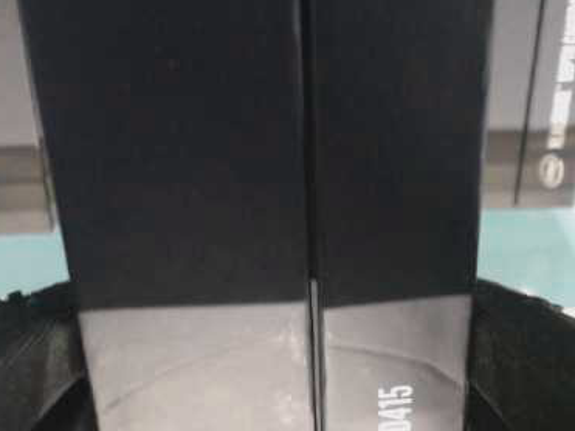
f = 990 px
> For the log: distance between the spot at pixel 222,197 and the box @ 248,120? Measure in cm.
1.0 centimeters.
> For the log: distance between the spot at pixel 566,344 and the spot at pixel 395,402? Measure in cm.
2.7 centimeters.
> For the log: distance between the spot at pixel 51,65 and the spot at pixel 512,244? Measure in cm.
26.3 centimeters.
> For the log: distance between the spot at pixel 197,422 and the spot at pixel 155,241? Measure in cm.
2.9 centimeters.
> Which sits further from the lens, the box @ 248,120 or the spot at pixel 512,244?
The spot at pixel 512,244.
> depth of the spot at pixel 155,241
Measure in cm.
12.0 centimeters.
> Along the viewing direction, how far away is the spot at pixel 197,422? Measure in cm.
13.3 centimeters.
